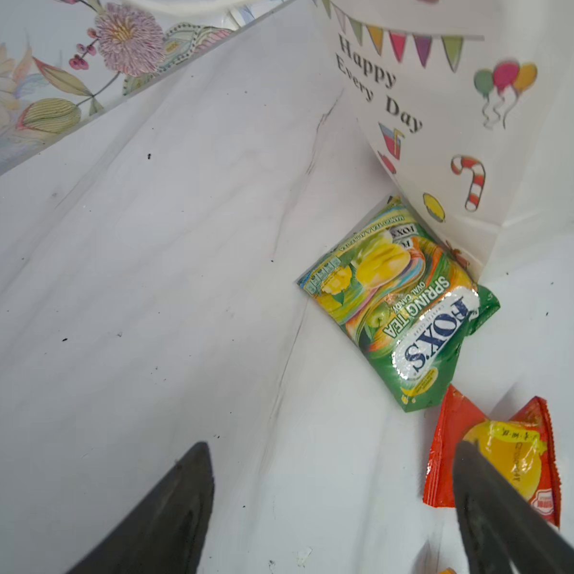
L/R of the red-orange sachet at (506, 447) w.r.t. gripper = right
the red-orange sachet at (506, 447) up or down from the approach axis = down
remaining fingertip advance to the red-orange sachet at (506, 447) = 9.5cm
